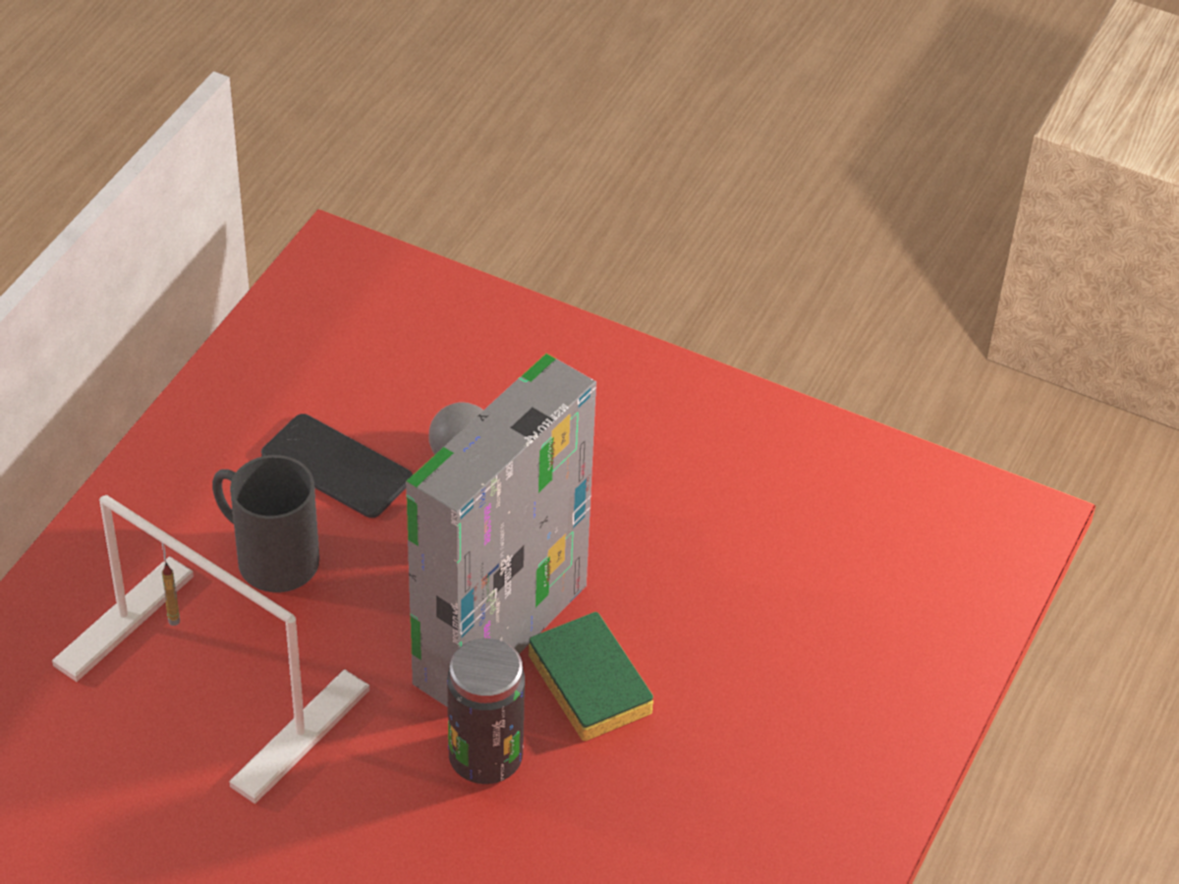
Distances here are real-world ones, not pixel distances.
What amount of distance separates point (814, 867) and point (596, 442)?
0.539 meters

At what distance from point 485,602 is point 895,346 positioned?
5.265 feet

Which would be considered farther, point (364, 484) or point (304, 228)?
point (304, 228)

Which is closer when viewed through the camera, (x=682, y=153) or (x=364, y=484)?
(x=364, y=484)

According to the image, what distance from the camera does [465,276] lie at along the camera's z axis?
2.811 metres

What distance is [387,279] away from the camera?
2805mm

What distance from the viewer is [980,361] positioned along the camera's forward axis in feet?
12.524

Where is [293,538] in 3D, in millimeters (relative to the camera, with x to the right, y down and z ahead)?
(-279, 91, 2463)

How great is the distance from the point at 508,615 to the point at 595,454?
0.293 meters

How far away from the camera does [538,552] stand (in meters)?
2.395

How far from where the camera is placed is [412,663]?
7.945ft

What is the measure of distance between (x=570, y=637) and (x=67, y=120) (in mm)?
1962

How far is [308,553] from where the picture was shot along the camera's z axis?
2498 millimetres

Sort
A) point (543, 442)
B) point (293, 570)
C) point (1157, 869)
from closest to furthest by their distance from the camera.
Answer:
1. point (543, 442)
2. point (293, 570)
3. point (1157, 869)

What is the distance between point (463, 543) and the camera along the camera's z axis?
7.379 ft

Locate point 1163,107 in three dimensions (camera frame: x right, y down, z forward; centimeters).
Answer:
(77.8, -45.3, 353.6)

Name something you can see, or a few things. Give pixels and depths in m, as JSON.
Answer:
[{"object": "box", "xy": [501, 521], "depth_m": 2.292}, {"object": "jar", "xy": [485, 711], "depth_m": 2.284}]

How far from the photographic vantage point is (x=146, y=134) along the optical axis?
409.1cm
